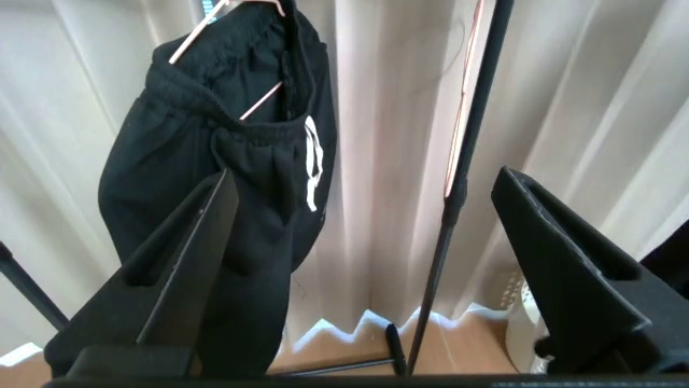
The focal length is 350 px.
farther from viewpoint the point at (483, 155) vs the point at (301, 321) - The point at (301, 321).
the point at (27, 171) distance from viewpoint - 704 mm.
the point at (610, 217) depth - 1026 mm.
the point at (487, 259) observed depth - 1060 mm.
range to the point at (647, 112) - 783 mm.
depth reading for the point at (596, 143) - 824 mm.
